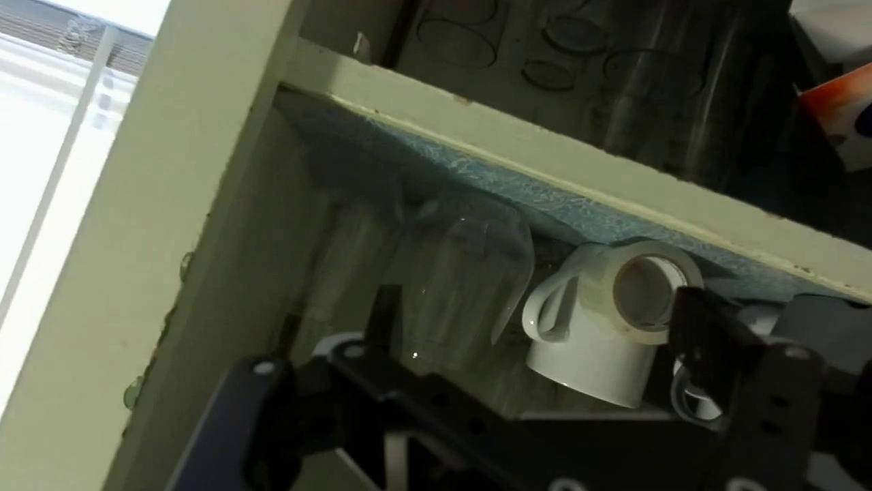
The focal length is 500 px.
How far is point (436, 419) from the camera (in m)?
0.085
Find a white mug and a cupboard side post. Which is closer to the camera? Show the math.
White mug: at (592, 368), depth ≈ 32.0 cm
Cupboard side post: at (197, 190), depth ≈ 20.1 cm
Comparison: 20.1 < 32.0
Closer to the camera: cupboard side post
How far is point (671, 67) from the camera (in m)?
0.507
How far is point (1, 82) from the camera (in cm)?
47.8
